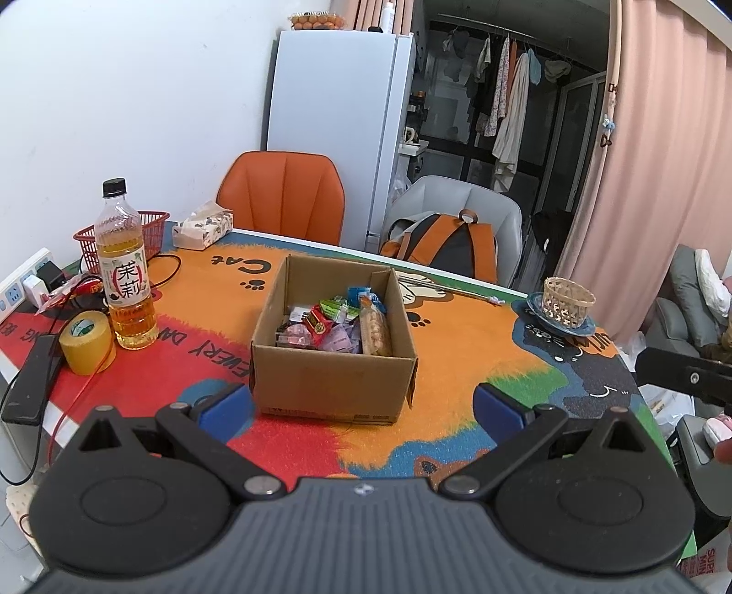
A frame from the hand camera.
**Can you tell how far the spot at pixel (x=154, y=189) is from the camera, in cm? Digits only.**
78.9

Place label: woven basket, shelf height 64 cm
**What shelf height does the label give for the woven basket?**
The label gives a shelf height of 64 cm.

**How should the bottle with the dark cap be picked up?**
Grip it firmly around the body and keep it upright as you lift, since it holds liquid.

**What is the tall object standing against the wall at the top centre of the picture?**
It is a pale refrigerator with a few things on top.

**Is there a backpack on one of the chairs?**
Yes, on the grey chair.

